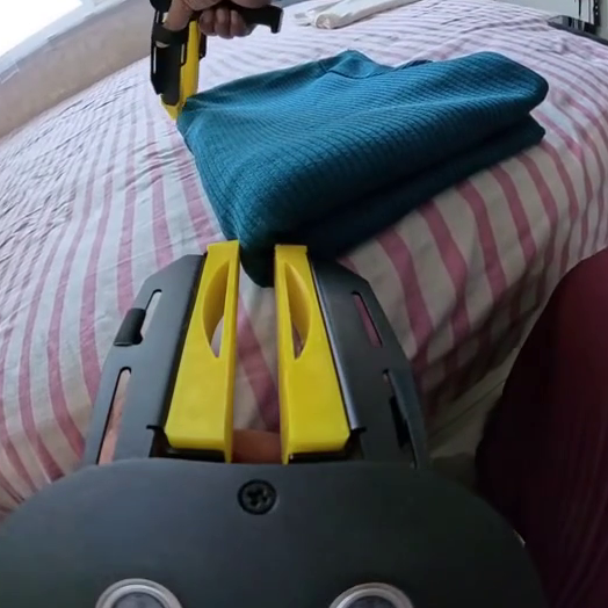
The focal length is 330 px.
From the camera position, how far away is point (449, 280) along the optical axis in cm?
29.8

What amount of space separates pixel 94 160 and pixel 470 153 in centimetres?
78.2

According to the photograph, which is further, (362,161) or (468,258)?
(468,258)

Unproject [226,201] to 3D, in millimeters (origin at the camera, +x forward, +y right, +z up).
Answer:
(293, -72, 97)

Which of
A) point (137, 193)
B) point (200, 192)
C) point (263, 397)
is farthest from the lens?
point (137, 193)

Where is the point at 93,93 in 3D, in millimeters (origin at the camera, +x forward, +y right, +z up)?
(1447, -1283, 1276)

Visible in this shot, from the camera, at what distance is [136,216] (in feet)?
1.35

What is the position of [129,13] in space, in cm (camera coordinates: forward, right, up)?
(174.4, -140.3, 241.7)

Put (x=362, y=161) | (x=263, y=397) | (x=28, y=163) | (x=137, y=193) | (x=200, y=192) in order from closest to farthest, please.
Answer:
(x=362, y=161)
(x=263, y=397)
(x=200, y=192)
(x=137, y=193)
(x=28, y=163)

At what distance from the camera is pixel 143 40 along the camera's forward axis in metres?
1.91

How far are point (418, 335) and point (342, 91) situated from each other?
342 mm

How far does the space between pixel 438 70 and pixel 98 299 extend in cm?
44.6

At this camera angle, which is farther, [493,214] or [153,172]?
[153,172]

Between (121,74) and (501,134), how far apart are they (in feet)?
7.66

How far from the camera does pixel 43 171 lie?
0.77m

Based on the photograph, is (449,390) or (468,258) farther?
(449,390)

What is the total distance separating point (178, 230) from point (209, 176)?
8.0cm

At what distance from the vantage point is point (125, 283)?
1.037ft

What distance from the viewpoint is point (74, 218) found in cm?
47.8

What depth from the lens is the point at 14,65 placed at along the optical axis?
153.6cm

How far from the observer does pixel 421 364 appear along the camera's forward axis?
12.83 inches

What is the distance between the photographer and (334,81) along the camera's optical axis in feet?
1.40

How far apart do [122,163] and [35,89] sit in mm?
2731
